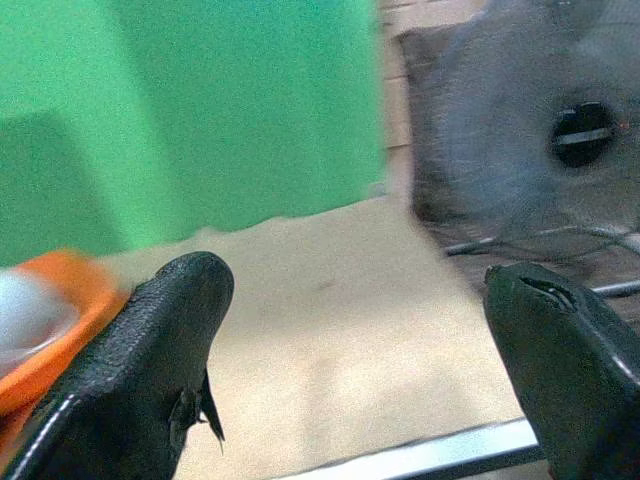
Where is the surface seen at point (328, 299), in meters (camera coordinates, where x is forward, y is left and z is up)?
(0.328, -0.005, -0.049)

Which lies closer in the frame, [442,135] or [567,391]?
[567,391]

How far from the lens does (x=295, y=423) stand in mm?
235

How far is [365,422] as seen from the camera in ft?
0.743

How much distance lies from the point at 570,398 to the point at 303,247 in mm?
349

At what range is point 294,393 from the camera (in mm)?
252

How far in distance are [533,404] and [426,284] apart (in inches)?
9.27

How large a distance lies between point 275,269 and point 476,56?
1.413ft

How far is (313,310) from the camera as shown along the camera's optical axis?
1.046ft

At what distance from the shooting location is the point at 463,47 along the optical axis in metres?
0.575

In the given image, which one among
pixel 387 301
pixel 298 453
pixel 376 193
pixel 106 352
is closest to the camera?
pixel 106 352

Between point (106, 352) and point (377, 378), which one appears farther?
point (377, 378)

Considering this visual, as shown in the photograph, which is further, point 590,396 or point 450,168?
point 450,168

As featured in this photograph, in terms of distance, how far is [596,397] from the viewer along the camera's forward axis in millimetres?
63

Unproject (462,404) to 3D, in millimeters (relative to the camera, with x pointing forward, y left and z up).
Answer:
(221, -77, -91)

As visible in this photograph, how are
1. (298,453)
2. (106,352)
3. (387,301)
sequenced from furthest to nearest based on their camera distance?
1. (387,301)
2. (298,453)
3. (106,352)

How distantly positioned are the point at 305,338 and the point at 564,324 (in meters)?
0.236

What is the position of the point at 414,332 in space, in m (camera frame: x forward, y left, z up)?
(0.272, -0.062, -0.063)

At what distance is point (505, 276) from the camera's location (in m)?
0.092

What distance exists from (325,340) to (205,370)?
19.9cm

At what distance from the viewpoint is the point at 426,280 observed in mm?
319

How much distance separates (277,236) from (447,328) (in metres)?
0.228

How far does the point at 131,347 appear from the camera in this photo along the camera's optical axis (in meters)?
0.062
